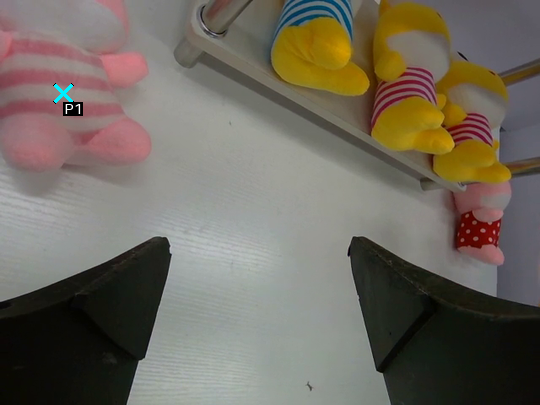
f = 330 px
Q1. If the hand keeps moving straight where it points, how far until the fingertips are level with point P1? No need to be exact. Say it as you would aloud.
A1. Eleven centimetres

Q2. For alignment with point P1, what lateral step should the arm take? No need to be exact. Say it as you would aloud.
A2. Left: thirteen centimetres

